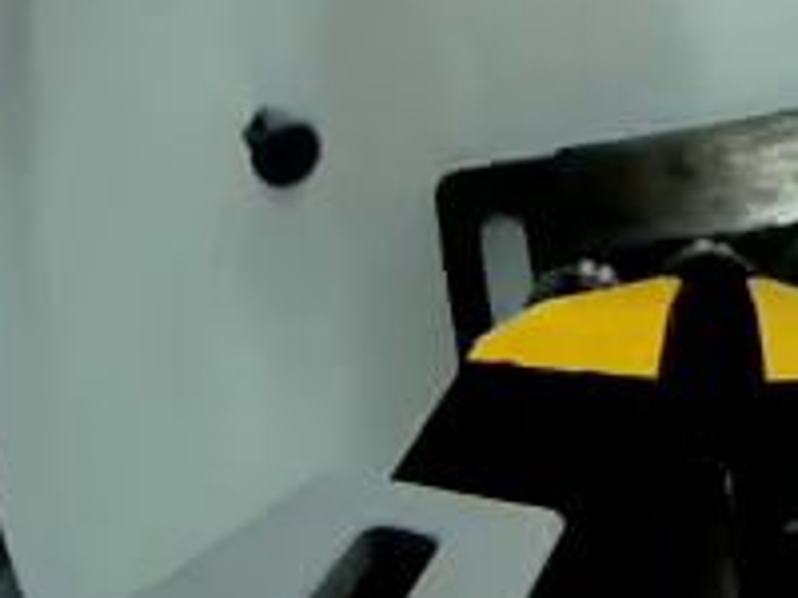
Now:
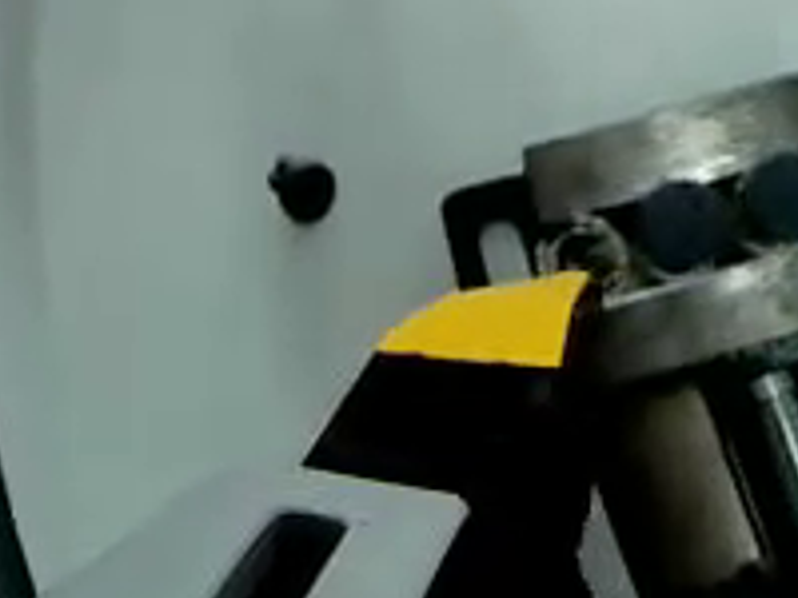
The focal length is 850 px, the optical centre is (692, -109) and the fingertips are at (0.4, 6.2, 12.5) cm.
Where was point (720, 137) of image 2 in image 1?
[779, 176]
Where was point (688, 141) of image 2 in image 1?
[737, 176]
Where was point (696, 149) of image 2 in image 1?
[745, 189]
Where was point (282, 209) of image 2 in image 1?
[255, 169]
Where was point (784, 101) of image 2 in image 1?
out of view
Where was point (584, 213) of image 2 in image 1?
[597, 250]
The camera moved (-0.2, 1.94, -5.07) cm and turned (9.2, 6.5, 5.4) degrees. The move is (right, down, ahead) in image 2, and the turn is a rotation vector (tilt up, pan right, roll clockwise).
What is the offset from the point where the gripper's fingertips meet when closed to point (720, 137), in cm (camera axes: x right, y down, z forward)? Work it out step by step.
Match in image 1: (779, 176)
Lens distortion: small
Without the rotation = (779, 176) rotated by (-9.2, -6.5, -5.4) degrees = (720, 329)
Parallax in y = 329 - 137 = 192 px
Pixels from centre = 329 - (-109) = 438 px
Depth = (focal length * move down - pixels from centre * move ahead) / parallax = (850 * 1.94 - 438 * (-5.07)) / 192 = (1649 - (-2220.66)) / 192 = 3869.66 / 192 = 20.2 cm
Right of the camera ~ 0.7 cm
Down from the camera ~ 6.0 cm
Offset = (right, down, depth) - fingertips = (0.7, 6.0, 20.2) - (0.4, 6.2, 12.5) = (0.3, -0.2, 7.7) cm
Between the fingers? no
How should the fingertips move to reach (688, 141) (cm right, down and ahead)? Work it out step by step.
Match in image 1: (737, 176)
Lens distortion: small
Without the rotation = (737, 176) rotated by (-9.2, -6.5, -5.4) degrees = (675, 336)
Parallax in y = 336 - 141 = 195 px
Pixels from centre = 336 - (-109) = 445 px
Depth = (focal length * move down - pixels from centre * move ahead) / parallax = (850 * 1.94 - 445 * (-5.07)) / 195 = (1649 - (-2256.15)) / 195 = 3905.15 / 195 = 20.0 cm
Right of the camera ~ -0.1 cm
Down from the camera ~ 6.1 cm
Offset = (right, down, depth) - fingertips = (-0.1, 6.1, 20.0) - (0.4, 6.2, 12.5) = (-0.5, -0.1, 7.5) cm
Between the fingers? no
